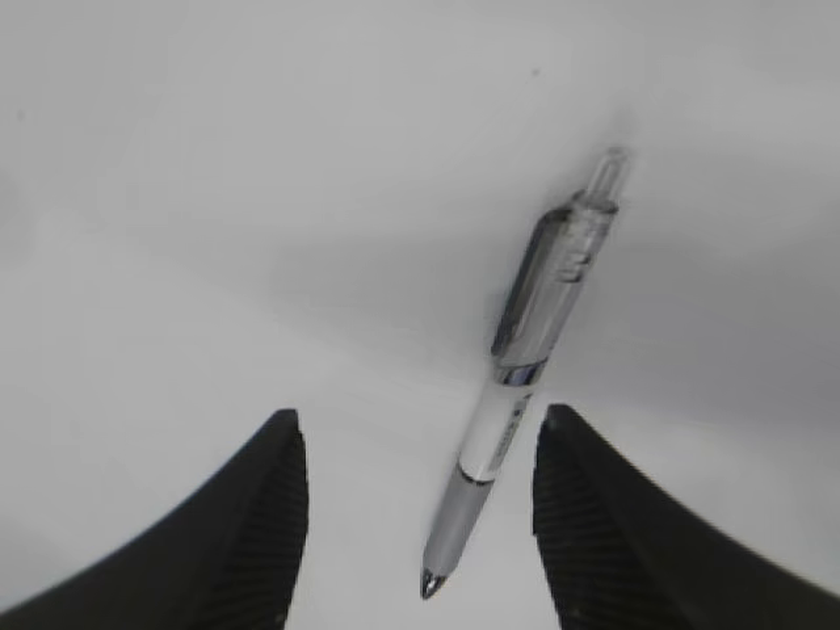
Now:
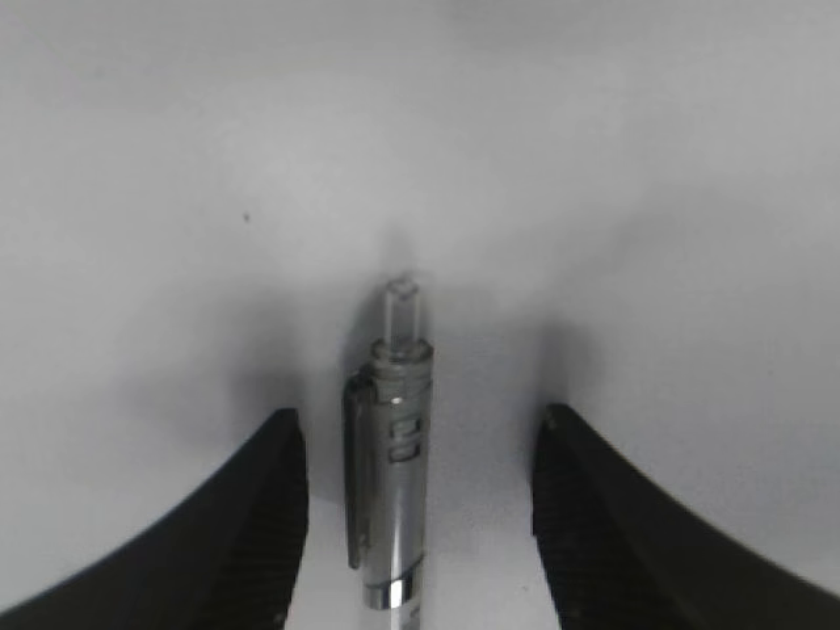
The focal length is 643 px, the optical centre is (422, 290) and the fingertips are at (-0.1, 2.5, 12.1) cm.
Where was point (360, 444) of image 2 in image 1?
[537, 259]
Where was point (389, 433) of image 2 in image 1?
[563, 258]
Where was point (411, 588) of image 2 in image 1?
[531, 377]
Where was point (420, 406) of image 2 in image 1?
[593, 246]
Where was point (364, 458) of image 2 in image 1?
[537, 271]
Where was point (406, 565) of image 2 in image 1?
[535, 359]
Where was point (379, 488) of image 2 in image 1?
[540, 298]
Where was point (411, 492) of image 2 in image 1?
[561, 307]
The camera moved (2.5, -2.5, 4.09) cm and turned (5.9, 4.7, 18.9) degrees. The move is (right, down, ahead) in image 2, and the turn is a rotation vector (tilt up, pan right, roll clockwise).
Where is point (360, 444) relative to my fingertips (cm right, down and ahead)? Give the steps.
Match in image 1: (537, 259)
Lens distortion: small
With the camera's turn undone = (537, 259) rotated by (-5.9, -4.7, -18.9) degrees = (479, 298)
Shift in y = 298 - 444 = -146 px
Pixels from centre = 298 - 290 = 8 px
Depth = (focal length * move down - pixels from centre * move ahead) / shift = (643 * (-2.5) - 8 * 4.09) / (-146) = (-1607.5 - 32.72) / (-146) = -1640.22 / (-146) = 11.2 cm
Right of the camera = (x - centre x) * depth / focal length = (360 - 422) * 11.2 / 643 = -1.1 cm
Down from the camera = (y - centre y) * depth / focal length = (444 - 290) * 11.2 / 643 = 2.7 cm
From the fingertips = (right, down, depth) - fingertips = (-1.1, 2.7, 11.2) - (-0.1, 2.5, 12.1) = (-1.0, 0.2, -0.9) cm
Would the fingertips close on that exact spot? yes
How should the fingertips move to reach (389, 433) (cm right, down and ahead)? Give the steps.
Match in image 1: (563, 258)
Lens distortion: small
With the camera's turn undone = (563, 258) rotated by (-5.9, -4.7, -18.9) degrees = (502, 288)
Shift in y = 288 - 433 = -145 px
Pixels from centre = 288 - 290 = -2 px
Depth = (focal length * move down - pixels from centre * move ahead) / shift = (643 * (-2.5) - (-2) * 4.09) / (-145) = (-1607.5 - (-8.18)) / (-145) = -1599.32 / (-145) = 11.0 cm
Right of the camera = (x - centre x) * depth / focal length = (389 - 422) * 11.0 / 643 = -0.6 cm
Down from the camera = (y - centre y) * depth / focal length = (433 - 290) * 11.0 / 643 = 2.4 cm
From the fingertips = (right, down, depth) - fingertips = (-0.6, 2.4, 11.0) - (-0.1, 2.5, 12.1) = (-0.5, -0.1, -1.1) cm
Would the fingertips close on that exact spot? yes
